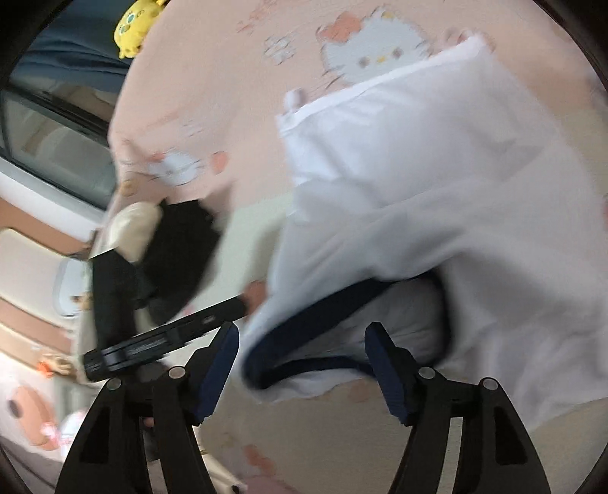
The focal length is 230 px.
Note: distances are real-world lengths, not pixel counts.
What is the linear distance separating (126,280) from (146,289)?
211mm

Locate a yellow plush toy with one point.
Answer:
(133, 22)

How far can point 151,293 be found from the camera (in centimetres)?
34.0

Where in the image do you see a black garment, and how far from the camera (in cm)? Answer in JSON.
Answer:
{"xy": [178, 247], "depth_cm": 36.4}

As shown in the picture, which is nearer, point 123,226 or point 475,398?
point 475,398

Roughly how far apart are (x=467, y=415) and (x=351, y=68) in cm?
42.8

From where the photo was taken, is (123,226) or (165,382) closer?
(165,382)

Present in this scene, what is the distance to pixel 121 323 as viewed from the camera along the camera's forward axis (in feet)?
0.415

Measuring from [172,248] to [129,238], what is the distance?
0.279ft

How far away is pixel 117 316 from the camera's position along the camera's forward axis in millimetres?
126

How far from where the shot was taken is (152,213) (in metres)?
0.359

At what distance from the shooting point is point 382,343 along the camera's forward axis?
9.2 centimetres

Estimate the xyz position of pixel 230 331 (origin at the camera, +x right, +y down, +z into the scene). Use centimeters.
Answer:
(-3.4, 3.7, 10.6)

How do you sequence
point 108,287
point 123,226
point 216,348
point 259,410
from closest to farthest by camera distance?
point 216,348 → point 108,287 → point 259,410 → point 123,226

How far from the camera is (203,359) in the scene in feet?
0.272

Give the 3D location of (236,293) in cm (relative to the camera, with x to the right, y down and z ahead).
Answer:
(-9.0, 5.3, 32.1)

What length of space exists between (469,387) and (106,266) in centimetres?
22.5

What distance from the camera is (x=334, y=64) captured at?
0.924ft

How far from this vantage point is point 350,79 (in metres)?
0.293
